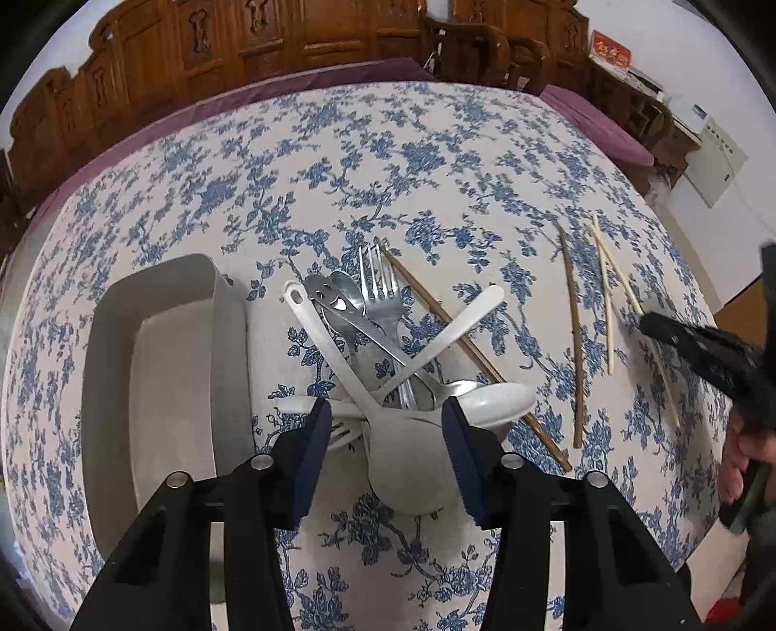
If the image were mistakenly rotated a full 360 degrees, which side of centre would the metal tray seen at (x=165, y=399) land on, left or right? left
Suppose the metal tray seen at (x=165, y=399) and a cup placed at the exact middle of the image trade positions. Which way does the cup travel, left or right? left
